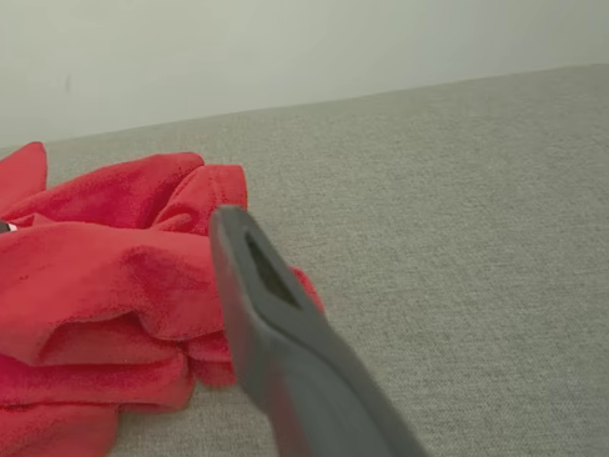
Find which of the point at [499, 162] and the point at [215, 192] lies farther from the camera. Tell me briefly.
Farther: the point at [499, 162]
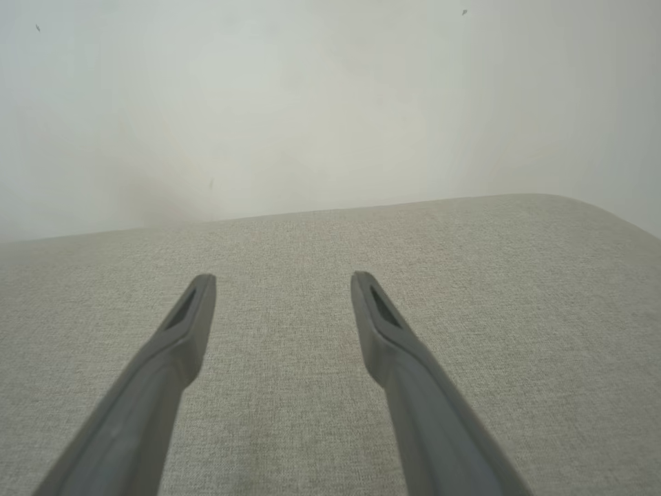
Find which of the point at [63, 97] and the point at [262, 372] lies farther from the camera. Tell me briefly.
Farther: the point at [63, 97]
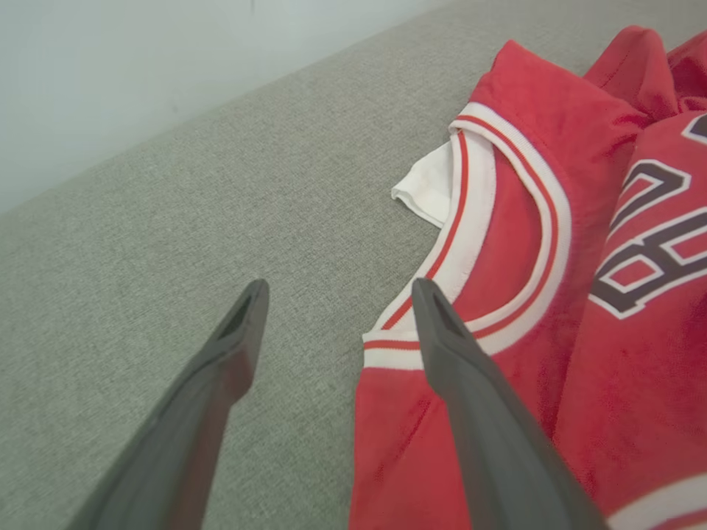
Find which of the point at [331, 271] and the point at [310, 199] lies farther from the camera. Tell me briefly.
Farther: the point at [310, 199]
